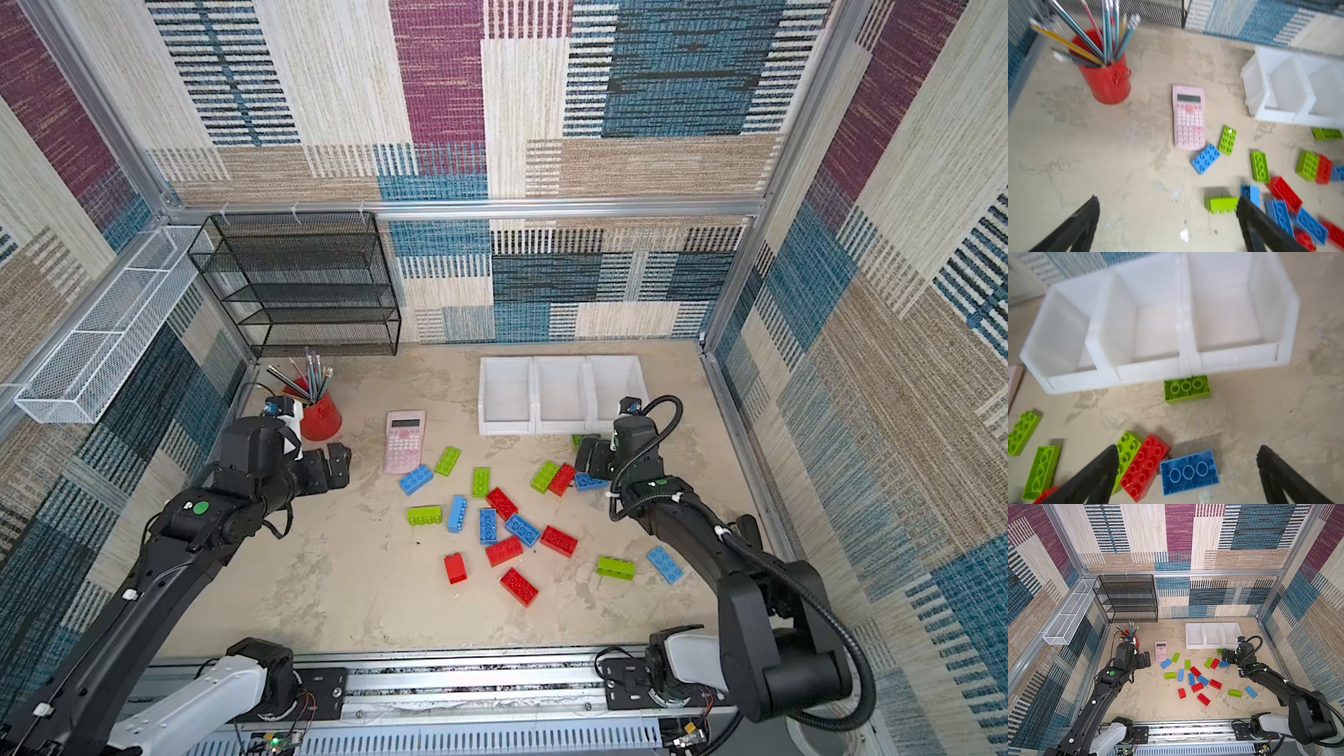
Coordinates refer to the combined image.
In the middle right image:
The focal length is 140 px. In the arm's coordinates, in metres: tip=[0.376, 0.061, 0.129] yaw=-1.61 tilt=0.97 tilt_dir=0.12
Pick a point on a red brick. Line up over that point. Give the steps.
Red brick: pixel (1145, 465)
Where the gripper would land: (1203, 456)
Gap right in the picture ≈ -0.073 m
Gap up in the picture ≈ -0.010 m
Picture right, in the arm's axes = (cos(yaw), sin(yaw)) = (cos(-1.61), sin(-1.61)) = (-0.039, -0.999)
Picture up, in the arm's axes = (-sin(yaw), cos(yaw)) = (0.999, -0.039)
Move = gap right · picture right + gap up · picture up = -0.073 · (-0.039, -0.999) + (-0.010) · (0.999, -0.039) = (-0.007, 0.073) m
Goal = tip + move = (0.376, 0.061) + (-0.007, 0.073) = (0.369, 0.134) m
Distance to move = √((-0.007)² + 0.073²) = 0.073 m
Lined up before the move (within 0.02 m)? 0.073 ≥ 0.02, so no
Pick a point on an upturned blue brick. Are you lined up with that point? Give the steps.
Upturned blue brick: pixel (1189, 472)
Where the gripper would land: (1203, 456)
Gap right in the picture ≈ -0.016 m
Gap up in the picture ≈ -0.016 m
Picture right, in the arm's axes = (cos(yaw), sin(yaw)) = (cos(-1.61), sin(-1.61)) = (-0.039, -0.999)
Picture up, in the arm's axes = (-sin(yaw), cos(yaw)) = (0.999, -0.039)
Move = gap right · picture right + gap up · picture up = -0.016 · (-0.039, -0.999) + (-0.016) · (0.999, -0.039) = (-0.015, 0.017) m
Goal = tip + move = (0.376, 0.061) + (-0.015, 0.017) = (0.361, 0.078) m
Distance to move = √((-0.015)² + 0.017²) = 0.023 m
Lined up (within 0.02 m)? 0.023 ≥ 0.02, so no
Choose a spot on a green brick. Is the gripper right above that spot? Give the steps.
Green brick: pixel (1128, 454)
Where the gripper would land: (1203, 456)
Gap right in the picture ≈ -0.095 m
Gap up in the picture ≈ 0.002 m
Picture right, in the arm's axes = (cos(yaw), sin(yaw)) = (cos(-1.61), sin(-1.61)) = (-0.039, -0.999)
Picture up, in the arm's axes = (-sin(yaw), cos(yaw)) = (0.999, -0.039)
Move = gap right · picture right + gap up · picture up = -0.095 · (-0.039, -0.999) + 0.002 · (0.999, -0.039) = (0.006, 0.095) m
Goal = tip + move = (0.376, 0.061) + (0.006, 0.095) = (0.382, 0.156) m
Distance to move = √(0.006² + 0.095²) = 0.095 m
Lined up (within 0.02 m)? 0.095 ≥ 0.02, so no
